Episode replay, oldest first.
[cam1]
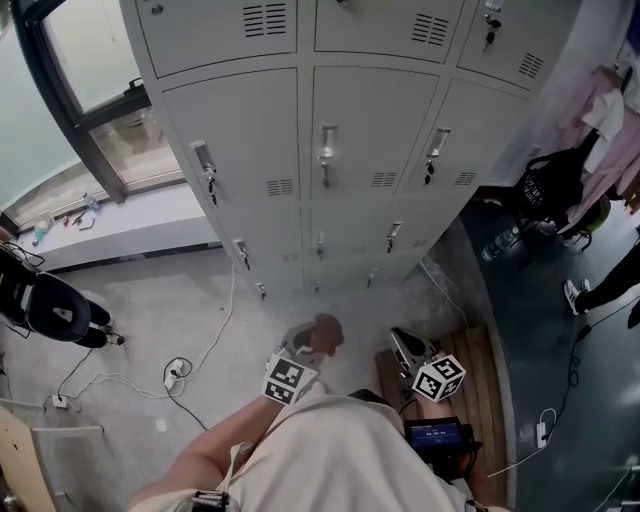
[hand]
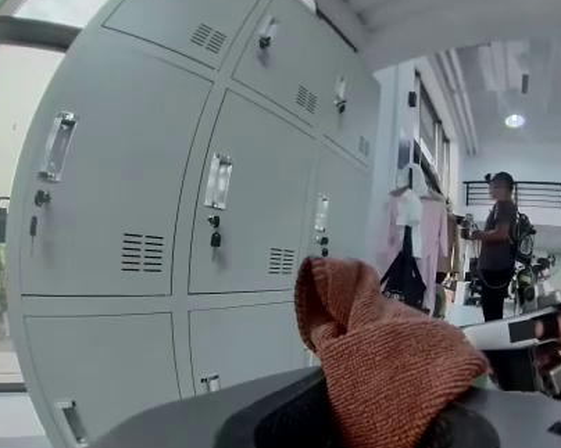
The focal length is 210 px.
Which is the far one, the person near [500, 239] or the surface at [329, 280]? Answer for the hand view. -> person near [500, 239]
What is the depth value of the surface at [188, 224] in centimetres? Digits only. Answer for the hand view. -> 38.9
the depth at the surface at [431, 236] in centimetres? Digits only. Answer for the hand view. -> 126.4
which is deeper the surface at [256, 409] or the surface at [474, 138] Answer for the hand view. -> surface at [474, 138]
